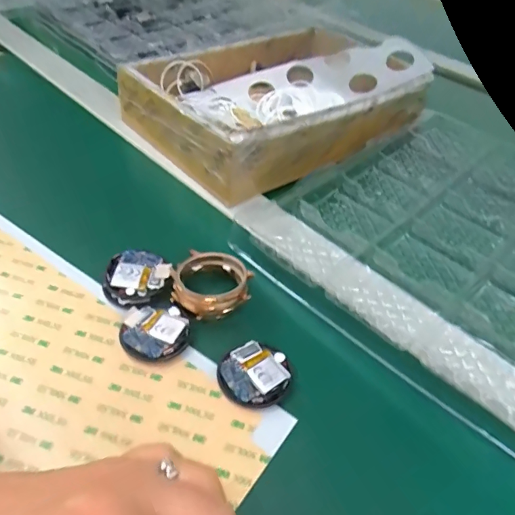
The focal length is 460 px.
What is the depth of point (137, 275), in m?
0.300
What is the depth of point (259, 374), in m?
0.262
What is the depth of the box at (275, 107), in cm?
47.9
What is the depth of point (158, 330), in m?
0.279
